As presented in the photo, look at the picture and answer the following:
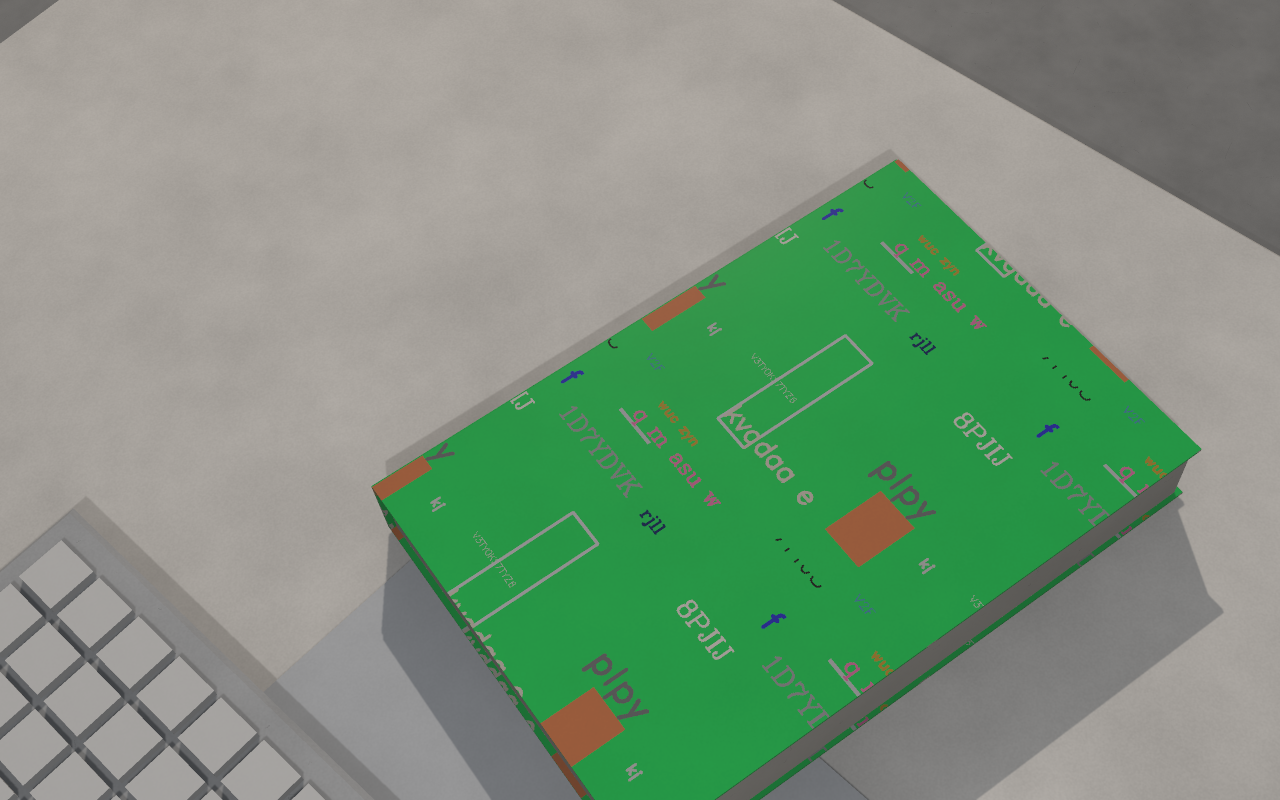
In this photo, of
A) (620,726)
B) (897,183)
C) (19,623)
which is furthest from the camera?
(897,183)

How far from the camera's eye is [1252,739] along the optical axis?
1.553 feet

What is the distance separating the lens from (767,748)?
0.451 metres

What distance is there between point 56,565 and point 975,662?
10.78 inches

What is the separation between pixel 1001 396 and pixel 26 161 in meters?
0.359

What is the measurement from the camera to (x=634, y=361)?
518 millimetres

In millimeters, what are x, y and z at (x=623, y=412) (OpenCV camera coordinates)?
(-5, 4, 509)

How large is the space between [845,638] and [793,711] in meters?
0.026

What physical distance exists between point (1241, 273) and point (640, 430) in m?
0.209

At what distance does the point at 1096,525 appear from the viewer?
0.479m

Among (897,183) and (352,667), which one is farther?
(897,183)

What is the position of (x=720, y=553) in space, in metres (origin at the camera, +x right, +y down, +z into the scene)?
(0.023, 0.044, 0.482)

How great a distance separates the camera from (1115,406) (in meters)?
0.498

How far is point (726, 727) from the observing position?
45.5 centimetres

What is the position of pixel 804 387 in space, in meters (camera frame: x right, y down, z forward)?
(0.049, -0.004, 0.509)

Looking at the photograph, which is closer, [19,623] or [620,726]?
[620,726]

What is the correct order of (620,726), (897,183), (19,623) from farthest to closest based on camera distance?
1. (897,183)
2. (19,623)
3. (620,726)

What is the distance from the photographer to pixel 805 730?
1.487 ft

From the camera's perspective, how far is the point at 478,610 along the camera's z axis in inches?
18.82

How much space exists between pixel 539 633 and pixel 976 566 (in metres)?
0.124

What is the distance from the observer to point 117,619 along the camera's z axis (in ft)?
1.627

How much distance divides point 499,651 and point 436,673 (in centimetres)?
3.6

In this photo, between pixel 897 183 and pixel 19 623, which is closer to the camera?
pixel 19 623
